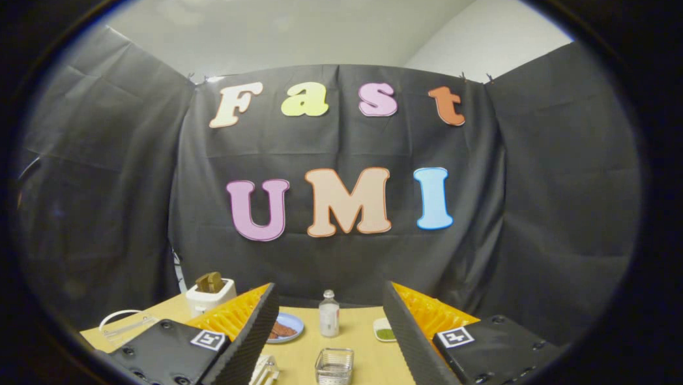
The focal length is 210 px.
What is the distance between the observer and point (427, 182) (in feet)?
2.869

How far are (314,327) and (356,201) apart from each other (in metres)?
0.579

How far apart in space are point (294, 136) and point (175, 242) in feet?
2.907

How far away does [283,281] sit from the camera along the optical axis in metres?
0.822

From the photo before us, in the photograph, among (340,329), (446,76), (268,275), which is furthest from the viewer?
(446,76)

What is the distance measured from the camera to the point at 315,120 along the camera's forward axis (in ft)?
3.006

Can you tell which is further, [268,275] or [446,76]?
[446,76]

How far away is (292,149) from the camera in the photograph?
89.7 centimetres

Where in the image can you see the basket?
(334, 368)

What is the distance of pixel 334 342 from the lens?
0.493m

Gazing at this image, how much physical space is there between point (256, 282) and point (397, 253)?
638mm

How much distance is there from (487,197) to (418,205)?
388 mm

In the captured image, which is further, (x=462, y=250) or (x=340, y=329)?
(x=462, y=250)

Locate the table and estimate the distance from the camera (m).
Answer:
(369, 357), 0.402 m

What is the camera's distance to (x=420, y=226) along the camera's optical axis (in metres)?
0.848

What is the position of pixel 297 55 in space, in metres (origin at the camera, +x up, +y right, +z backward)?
(1.636, -0.434, -1.745)

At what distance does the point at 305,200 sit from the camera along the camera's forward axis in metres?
0.866

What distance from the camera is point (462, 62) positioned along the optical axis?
3.832 feet

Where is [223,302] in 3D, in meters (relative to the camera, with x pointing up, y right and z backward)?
(-0.373, -0.353, -0.484)
